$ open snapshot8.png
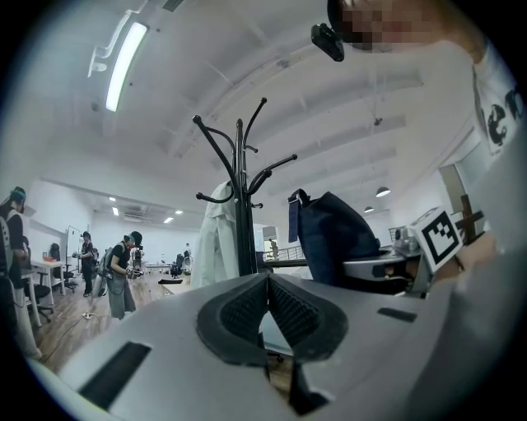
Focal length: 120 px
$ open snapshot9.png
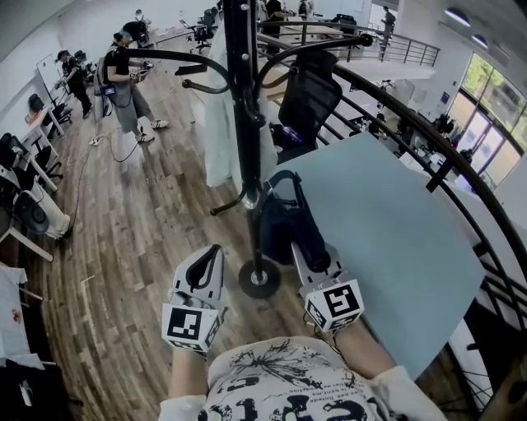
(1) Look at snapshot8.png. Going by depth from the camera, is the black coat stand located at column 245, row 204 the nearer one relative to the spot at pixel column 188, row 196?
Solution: yes
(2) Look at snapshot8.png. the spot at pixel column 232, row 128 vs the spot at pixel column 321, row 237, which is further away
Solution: In terms of distance to the camera, between the spot at pixel column 232, row 128 and the spot at pixel column 321, row 237 the larger belongs to the spot at pixel column 232, row 128.
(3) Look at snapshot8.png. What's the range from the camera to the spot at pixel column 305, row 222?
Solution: The distance between the lens and the spot at pixel column 305, row 222 is 0.20 m.
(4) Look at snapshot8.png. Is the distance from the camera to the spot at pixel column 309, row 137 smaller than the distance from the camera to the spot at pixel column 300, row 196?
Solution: no
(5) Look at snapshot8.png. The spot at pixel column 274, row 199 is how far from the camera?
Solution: The z-distance from the camera to the spot at pixel column 274, row 199 is 6.08 m.
